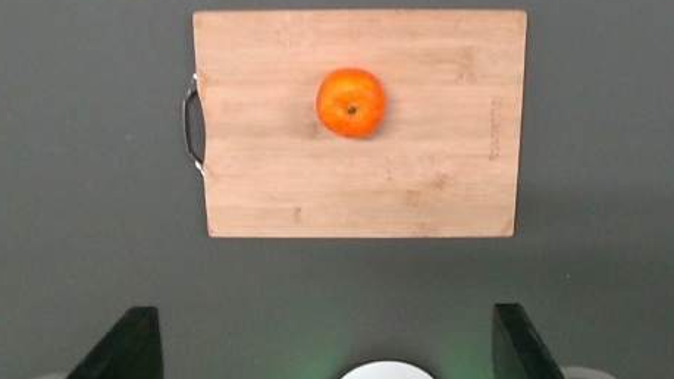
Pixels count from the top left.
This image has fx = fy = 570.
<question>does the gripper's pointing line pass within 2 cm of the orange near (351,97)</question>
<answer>no</answer>
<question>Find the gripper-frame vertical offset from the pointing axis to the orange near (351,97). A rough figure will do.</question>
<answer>up: 6 cm</answer>
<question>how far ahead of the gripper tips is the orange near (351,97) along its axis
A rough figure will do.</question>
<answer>approx. 36 cm</answer>
